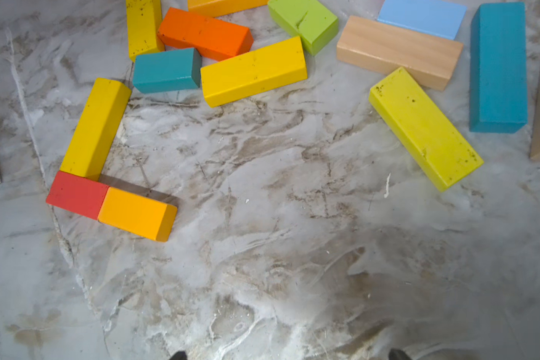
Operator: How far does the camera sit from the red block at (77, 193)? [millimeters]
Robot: The depth is 225 millimeters.
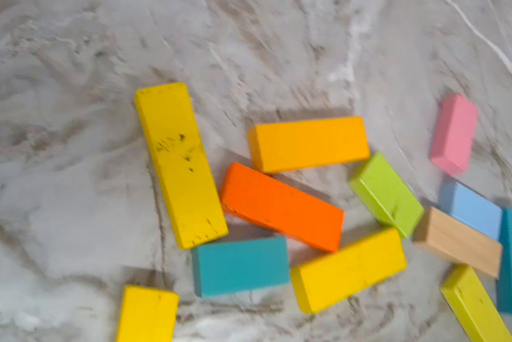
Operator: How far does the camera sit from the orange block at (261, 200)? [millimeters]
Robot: The depth is 237 millimeters.
